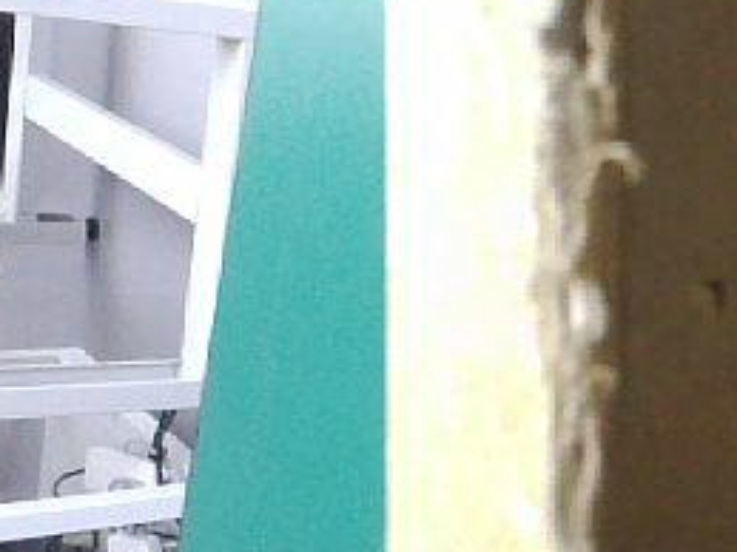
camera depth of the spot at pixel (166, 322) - 9.7 feet
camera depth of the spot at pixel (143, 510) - 8.0 feet
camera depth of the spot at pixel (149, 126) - 9.9 feet
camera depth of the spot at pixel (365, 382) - 1.7 feet
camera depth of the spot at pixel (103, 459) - 9.3 feet
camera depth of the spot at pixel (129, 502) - 8.0 feet
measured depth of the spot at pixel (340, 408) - 1.7 feet
